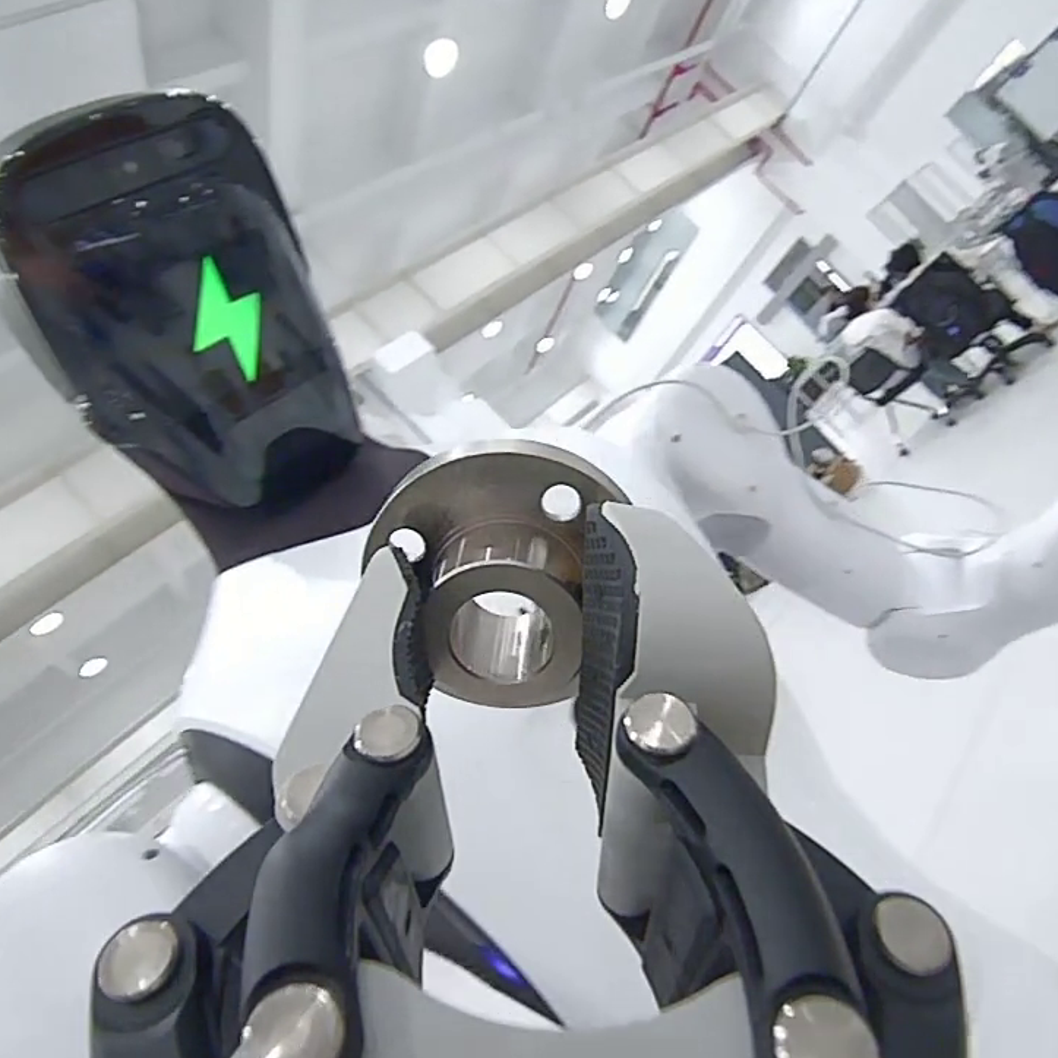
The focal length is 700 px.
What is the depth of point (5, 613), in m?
3.519
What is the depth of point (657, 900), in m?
0.091
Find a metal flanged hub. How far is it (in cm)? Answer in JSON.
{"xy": [496, 512], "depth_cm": 13.6}
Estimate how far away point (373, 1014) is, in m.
0.060
